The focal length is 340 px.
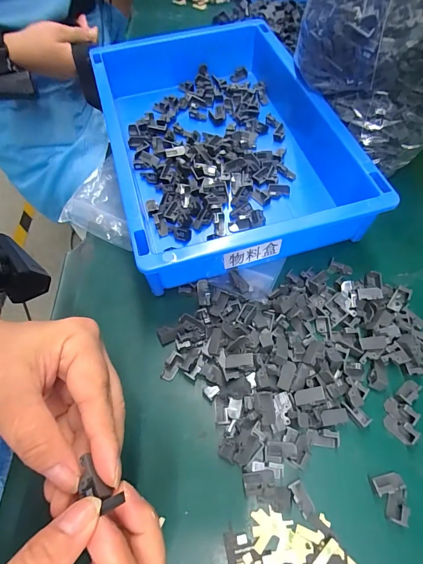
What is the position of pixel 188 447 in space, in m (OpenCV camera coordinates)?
(-0.017, 0.120, 0.243)

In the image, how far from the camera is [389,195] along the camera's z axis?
0.262m

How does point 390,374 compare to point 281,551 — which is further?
point 390,374

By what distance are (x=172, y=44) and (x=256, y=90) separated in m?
0.112

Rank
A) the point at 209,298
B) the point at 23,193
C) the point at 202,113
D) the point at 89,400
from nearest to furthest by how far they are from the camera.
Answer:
the point at 89,400
the point at 209,298
the point at 202,113
the point at 23,193

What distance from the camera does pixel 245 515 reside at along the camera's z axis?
22.1 centimetres

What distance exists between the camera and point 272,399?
0.789ft

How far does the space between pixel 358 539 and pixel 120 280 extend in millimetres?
263

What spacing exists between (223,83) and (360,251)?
0.268m

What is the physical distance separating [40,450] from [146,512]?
0.188 feet

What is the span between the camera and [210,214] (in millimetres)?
319

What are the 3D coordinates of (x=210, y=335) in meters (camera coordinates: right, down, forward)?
(-0.001, 0.043, 0.269)

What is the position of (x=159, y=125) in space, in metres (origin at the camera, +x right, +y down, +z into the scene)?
(-0.060, -0.180, 0.386)

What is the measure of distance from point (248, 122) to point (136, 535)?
386 mm

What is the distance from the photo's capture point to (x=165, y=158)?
1.157 ft

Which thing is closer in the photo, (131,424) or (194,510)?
(194,510)

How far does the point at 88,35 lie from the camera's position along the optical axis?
515 mm

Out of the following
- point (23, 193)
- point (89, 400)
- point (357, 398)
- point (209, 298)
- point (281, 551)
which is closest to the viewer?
point (89, 400)

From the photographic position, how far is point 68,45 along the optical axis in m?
0.510

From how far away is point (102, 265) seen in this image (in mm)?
322

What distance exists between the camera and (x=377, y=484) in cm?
22.2

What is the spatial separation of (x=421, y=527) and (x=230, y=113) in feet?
1.376

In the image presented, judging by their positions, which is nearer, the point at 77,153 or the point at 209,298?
the point at 209,298
